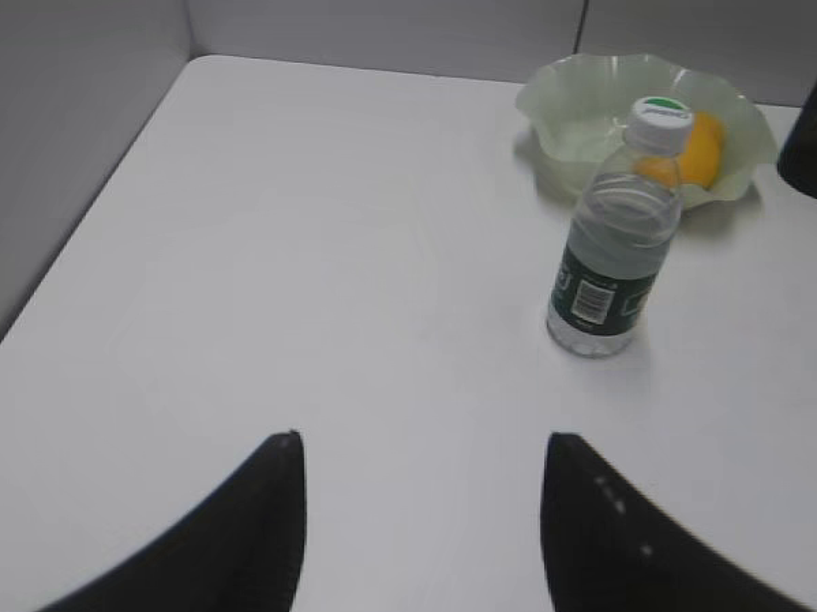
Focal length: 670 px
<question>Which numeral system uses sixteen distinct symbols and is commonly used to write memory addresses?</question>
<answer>The hexadecimal system.</answer>
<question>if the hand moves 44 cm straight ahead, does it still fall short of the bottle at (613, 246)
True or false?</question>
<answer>False.</answer>
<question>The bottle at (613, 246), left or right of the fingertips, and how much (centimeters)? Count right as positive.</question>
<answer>11.4</answer>
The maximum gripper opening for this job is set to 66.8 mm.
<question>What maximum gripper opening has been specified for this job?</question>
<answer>The maximum gripper opening specified for this job is 66.8 mm.</answer>
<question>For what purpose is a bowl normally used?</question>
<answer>A bowl is normally used to hold food or other small items.</answer>
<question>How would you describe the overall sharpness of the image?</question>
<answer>Slightly soft, with limited fine detail.</answer>
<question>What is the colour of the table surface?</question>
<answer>The table surface is white.</answer>
